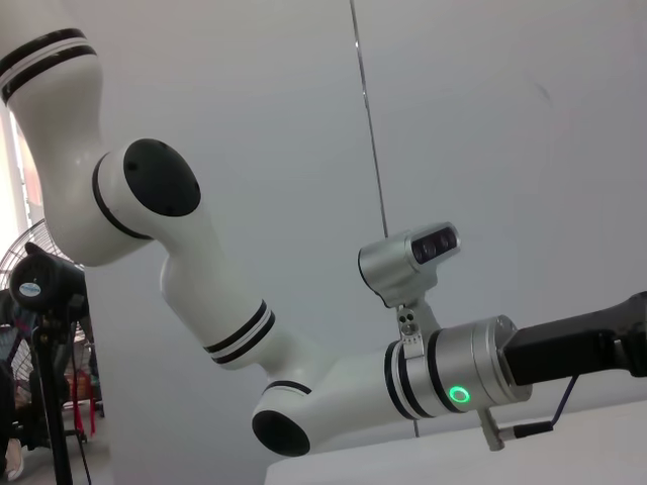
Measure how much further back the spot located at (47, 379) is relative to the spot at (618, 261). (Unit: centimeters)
Approx. 76.0 centimeters
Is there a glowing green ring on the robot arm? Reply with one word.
Yes
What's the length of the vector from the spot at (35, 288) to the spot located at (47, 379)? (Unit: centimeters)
Approx. 29.9 centimeters
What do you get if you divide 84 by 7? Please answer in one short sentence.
84 divided by 7 is 12.
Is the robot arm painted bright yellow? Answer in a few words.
No, it's mostly white.
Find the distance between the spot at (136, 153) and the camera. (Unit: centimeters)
Approx. 42.9 centimeters
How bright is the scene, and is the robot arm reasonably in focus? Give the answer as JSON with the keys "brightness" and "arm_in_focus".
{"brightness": "moderate", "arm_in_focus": true}
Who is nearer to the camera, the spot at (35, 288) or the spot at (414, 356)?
The spot at (414, 356)
